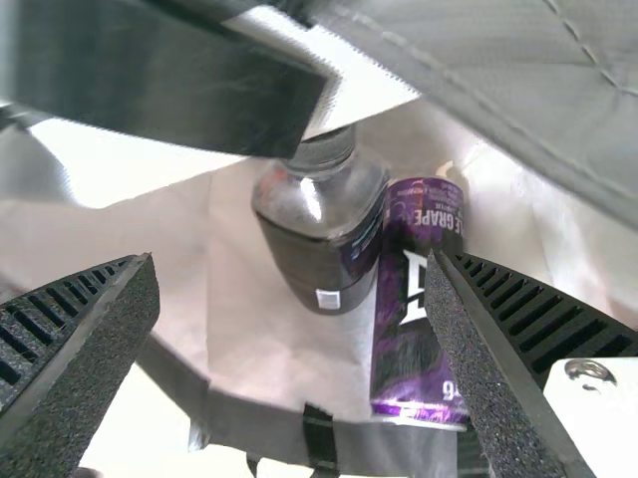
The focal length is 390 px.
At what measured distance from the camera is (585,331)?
76 millimetres

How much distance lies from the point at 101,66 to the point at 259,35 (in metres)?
0.03

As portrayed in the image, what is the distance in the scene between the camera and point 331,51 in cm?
9.2

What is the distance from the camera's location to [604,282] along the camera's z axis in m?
0.25

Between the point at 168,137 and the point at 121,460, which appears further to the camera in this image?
the point at 121,460

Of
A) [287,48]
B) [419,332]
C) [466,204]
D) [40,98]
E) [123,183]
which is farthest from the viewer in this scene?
[466,204]

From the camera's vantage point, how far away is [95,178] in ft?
0.41

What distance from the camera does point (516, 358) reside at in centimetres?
7.2

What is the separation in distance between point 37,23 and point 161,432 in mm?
329

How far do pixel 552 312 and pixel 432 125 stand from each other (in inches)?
11.27

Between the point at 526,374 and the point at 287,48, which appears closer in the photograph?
the point at 526,374

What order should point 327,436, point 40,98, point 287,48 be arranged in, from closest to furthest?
1. point 40,98
2. point 287,48
3. point 327,436

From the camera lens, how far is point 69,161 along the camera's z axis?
12.0cm

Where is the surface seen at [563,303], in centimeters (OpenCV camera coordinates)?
(5.2, 1.4, 8.2)

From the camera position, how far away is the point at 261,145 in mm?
94

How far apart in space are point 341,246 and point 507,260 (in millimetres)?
137

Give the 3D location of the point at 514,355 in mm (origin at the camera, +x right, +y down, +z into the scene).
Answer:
(36, 22, 72)

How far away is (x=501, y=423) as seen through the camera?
0.229 ft

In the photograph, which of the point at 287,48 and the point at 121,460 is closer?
the point at 287,48

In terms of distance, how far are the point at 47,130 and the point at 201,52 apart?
0.07 m

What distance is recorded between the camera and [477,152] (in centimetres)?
31.6

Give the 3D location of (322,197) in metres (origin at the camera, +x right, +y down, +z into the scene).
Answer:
(0.001, -0.022, 0.207)
